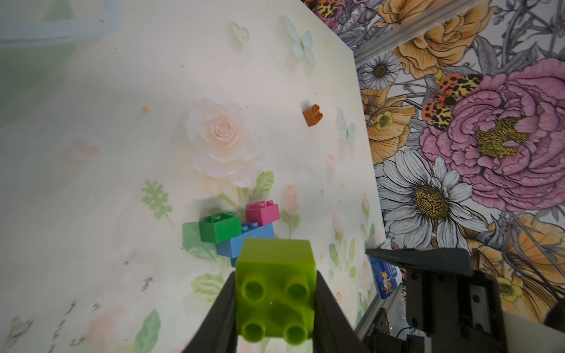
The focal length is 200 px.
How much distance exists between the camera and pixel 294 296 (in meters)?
0.072

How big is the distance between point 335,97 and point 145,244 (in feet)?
1.695

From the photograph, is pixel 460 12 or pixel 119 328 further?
pixel 460 12

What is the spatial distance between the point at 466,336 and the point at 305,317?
197 mm

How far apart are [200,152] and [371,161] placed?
1.935ft

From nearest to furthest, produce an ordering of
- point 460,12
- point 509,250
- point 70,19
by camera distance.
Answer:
1. point 70,19
2. point 509,250
3. point 460,12

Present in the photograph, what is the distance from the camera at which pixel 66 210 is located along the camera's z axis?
148 mm

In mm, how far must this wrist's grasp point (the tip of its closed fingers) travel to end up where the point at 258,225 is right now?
150

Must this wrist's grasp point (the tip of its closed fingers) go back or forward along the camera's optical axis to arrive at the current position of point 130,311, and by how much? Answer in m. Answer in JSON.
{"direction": "forward", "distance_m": 0.070}

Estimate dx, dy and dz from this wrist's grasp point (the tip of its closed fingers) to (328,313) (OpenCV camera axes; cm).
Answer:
(1.7, -0.8, -3.2)

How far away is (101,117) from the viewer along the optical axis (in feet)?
0.564

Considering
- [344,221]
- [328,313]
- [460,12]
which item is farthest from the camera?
[460,12]

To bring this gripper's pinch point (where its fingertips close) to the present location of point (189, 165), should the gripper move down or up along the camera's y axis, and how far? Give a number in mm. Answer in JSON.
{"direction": "up", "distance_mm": 56}

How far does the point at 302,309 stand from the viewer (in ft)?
0.232

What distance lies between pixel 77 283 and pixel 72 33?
0.190 m

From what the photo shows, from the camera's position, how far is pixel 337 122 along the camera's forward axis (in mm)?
520

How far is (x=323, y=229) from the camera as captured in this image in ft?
1.288

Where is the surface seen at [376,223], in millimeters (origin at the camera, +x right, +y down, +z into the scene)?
(307, 152, 606)

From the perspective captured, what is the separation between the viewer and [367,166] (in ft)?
2.049

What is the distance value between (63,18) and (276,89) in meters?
0.261

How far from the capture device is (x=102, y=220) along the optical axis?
16.2 centimetres

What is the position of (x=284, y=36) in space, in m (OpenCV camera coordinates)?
(0.016, -0.256, 0.402)

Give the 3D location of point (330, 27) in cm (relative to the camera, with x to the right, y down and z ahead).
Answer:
(16.1, -40.2, 59.2)

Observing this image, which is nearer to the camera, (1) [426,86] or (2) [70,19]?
(2) [70,19]

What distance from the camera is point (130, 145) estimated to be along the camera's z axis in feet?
0.603

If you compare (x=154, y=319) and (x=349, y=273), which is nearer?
(x=154, y=319)

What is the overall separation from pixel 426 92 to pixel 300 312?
0.777 meters
